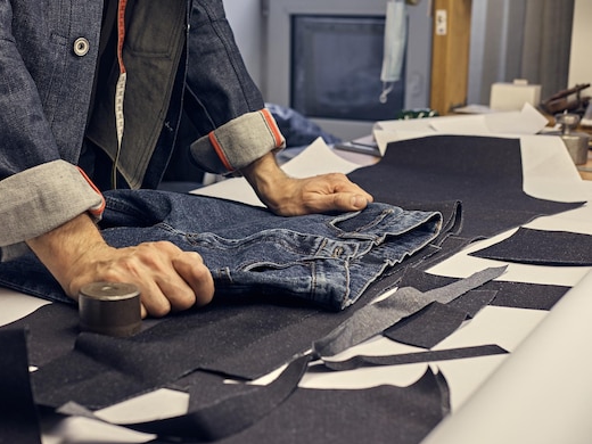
Query: Which is the more distant of the rolled denim cuff at [31, 205] and the fabric strip at [218, 411]? Use a full sentence.
Result: Of the rolled denim cuff at [31, 205] and the fabric strip at [218, 411], the one farther from the camera is the rolled denim cuff.
Query: Out of point [223, 71] and point [163, 211], which is closer in? Use a full sentence.
Result: Looking at point [223, 71] and point [163, 211], the camera sits closer to point [163, 211].
Query: Point [432, 219] — depth in m? Use a full sentence.
Result: As far as I can tell, point [432, 219] is 1.60 m from the camera.
Query: Determine whether point [525, 251] is positioned at a distance of less than 0.8 m from the camera. Yes or no?
Result: no
